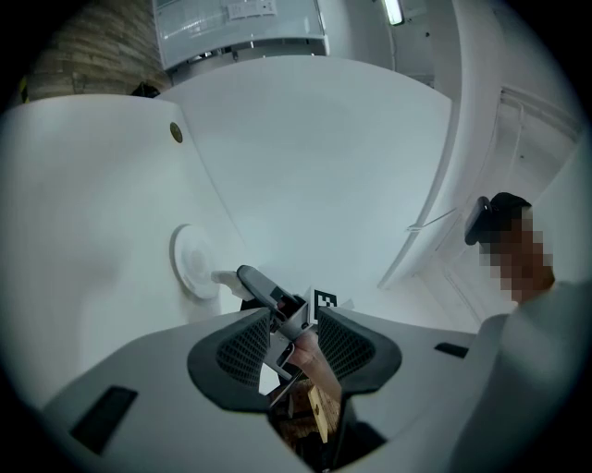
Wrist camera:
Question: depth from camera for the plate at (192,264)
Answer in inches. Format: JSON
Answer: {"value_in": 9.5}

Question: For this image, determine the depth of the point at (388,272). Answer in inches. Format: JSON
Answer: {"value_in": 66.3}

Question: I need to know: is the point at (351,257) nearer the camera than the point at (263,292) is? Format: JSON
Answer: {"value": false}

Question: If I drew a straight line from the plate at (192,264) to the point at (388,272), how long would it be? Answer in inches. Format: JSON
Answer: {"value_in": 82.6}

